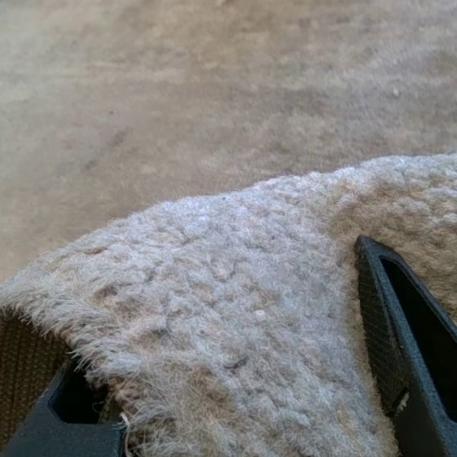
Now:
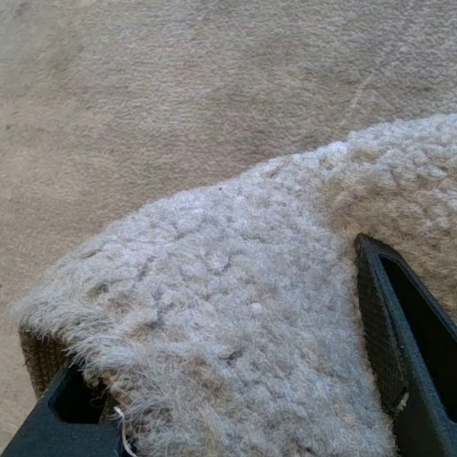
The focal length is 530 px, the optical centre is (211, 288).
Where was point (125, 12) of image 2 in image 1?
[180, 186]
